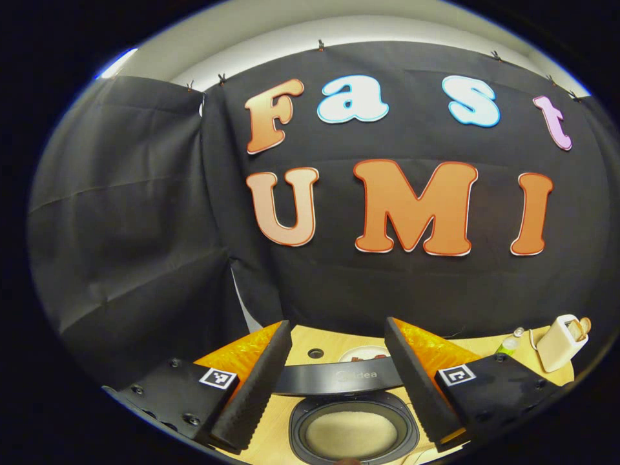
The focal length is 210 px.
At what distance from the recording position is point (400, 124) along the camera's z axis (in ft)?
1.623

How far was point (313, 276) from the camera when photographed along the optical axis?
30.33 inches

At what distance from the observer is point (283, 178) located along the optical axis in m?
0.734

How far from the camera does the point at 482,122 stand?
14.04 inches

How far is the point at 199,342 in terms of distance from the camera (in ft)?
2.422

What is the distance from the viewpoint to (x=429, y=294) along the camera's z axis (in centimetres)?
54.5

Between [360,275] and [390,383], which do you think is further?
[360,275]

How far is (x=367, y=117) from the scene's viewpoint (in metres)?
0.535

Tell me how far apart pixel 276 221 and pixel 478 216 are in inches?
27.61

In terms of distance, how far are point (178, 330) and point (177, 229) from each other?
18.86 inches

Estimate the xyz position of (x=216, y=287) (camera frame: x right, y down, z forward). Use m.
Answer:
(-0.464, 0.296, 0.902)

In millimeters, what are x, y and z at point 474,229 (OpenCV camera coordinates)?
(457, -11, 445)

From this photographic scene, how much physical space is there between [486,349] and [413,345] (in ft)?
2.395

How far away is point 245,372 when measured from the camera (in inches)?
2.95

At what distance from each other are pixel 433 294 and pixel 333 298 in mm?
371

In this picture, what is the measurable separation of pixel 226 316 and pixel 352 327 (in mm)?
661

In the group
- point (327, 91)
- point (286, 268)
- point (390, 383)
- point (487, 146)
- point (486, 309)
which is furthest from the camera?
point (286, 268)

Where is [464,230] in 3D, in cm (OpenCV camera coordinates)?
(42.8, -0.9, 46.1)

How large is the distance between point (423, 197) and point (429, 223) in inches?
3.31

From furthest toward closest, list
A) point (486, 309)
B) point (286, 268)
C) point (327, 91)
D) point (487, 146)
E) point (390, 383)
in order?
1. point (286, 268)
2. point (327, 91)
3. point (486, 309)
4. point (487, 146)
5. point (390, 383)

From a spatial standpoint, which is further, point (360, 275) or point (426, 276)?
point (360, 275)

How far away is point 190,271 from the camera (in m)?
0.766

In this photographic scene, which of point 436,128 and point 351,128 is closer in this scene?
point 436,128
